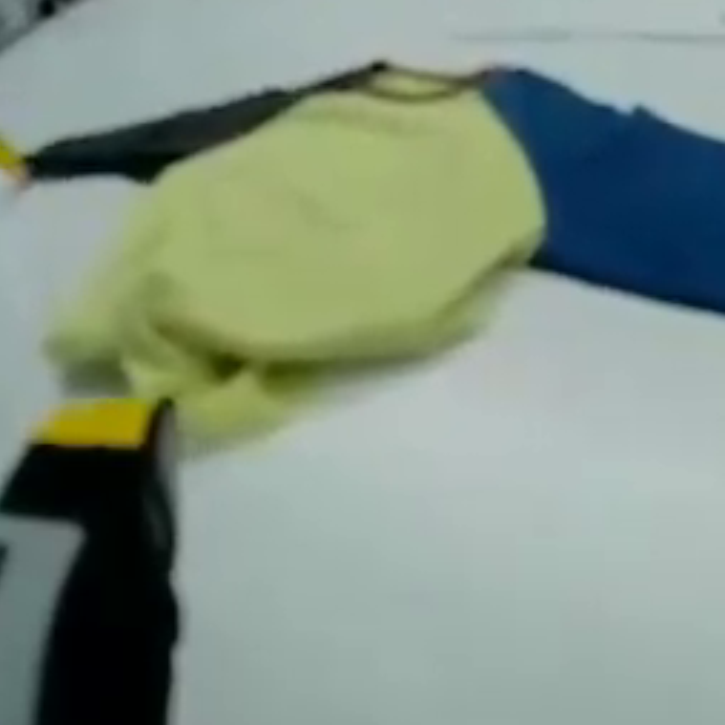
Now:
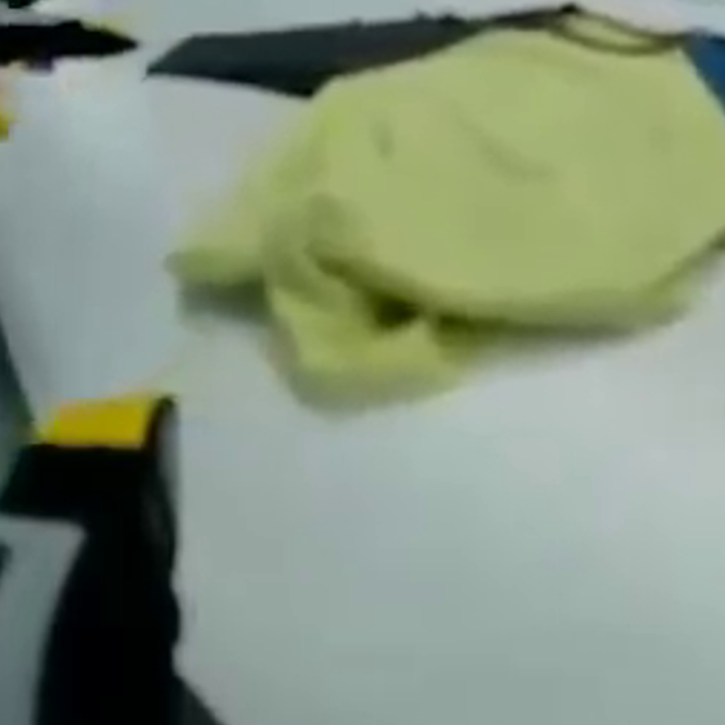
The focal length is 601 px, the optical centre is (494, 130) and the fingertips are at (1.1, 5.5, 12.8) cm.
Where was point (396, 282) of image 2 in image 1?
[218, 339]
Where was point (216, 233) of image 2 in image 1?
[78, 316]
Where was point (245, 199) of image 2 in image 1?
[99, 282]
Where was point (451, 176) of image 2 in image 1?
[272, 239]
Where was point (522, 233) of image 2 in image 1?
[329, 281]
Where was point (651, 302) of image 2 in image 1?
[444, 326]
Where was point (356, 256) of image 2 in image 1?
[182, 322]
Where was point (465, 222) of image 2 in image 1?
[280, 278]
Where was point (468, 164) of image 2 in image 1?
[286, 225]
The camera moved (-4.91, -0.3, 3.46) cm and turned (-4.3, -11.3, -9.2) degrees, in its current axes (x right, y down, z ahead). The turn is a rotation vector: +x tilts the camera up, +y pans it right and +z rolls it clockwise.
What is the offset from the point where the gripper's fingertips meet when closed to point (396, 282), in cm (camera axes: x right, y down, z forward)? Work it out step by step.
Match in image 1: (218, 339)
Lens distortion: too large to triangulate
Estimated depth ≈ 24.5 cm
Right of the camera ≈ -4.1 cm
Down from the camera ≈ 6.4 cm
Offset = (right, down, depth) − fingertips = (-4.1, 6.4, 24.5) − (1.1, 5.5, 12.8) = (-5.2, 0.9, 11.7) cm
Between the fingers? no
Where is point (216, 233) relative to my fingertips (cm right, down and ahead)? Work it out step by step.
Match in image 1: (78, 316)
Lens distortion: too large to triangulate
Estimated depth ≈ 28.7 cm
Right of the camera ≈ -14.5 cm
Down from the camera ≈ 5.4 cm
Offset = (right, down, depth) − fingertips = (-14.5, 5.4, 28.7) − (1.1, 5.5, 12.8) = (-15.6, -0.1, 15.9) cm
Between the fingers? no
